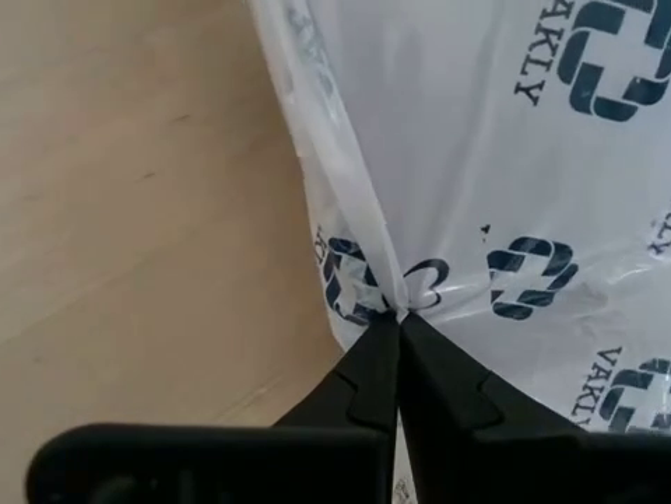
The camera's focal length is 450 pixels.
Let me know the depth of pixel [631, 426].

148 millimetres

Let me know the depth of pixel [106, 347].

95 millimetres

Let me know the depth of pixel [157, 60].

92 millimetres

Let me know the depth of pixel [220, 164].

101 millimetres

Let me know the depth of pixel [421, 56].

107 millimetres

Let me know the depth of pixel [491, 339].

126 millimetres

